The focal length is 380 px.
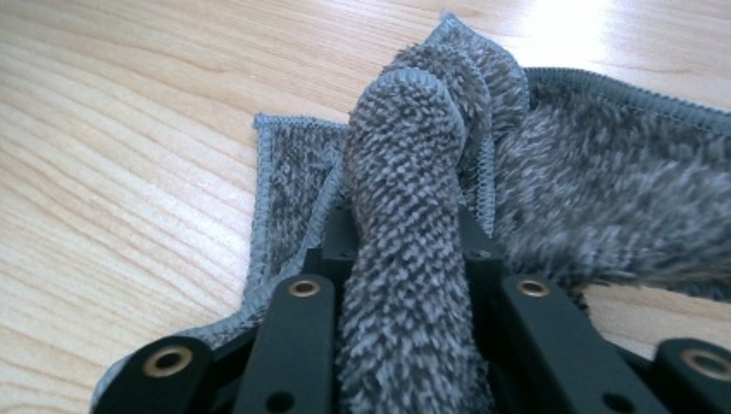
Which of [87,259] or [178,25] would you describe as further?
[178,25]

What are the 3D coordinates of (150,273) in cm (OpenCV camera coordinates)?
(-6.4, 2.0, 11.1)

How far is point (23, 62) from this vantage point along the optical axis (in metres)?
0.16

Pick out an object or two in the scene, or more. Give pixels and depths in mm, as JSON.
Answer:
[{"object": "cloth", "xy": [414, 199], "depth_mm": 73}]

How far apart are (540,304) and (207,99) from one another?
141 millimetres

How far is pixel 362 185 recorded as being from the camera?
80 mm

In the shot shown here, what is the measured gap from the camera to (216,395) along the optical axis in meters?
0.06

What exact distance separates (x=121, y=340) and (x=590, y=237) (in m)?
0.13

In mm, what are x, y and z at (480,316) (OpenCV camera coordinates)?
(24, 23, 77)

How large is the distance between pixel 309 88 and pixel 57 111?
0.323ft

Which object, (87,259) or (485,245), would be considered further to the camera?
(87,259)

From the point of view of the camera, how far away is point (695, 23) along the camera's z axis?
0.19 meters

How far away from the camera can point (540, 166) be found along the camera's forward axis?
0.12m

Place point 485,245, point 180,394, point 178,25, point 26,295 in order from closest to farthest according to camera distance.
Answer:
point 180,394 < point 485,245 < point 26,295 < point 178,25

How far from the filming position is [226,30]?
177 millimetres

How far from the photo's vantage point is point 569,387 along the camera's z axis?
4.9 cm

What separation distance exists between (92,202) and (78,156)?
0.076 ft

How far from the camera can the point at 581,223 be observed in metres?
0.10
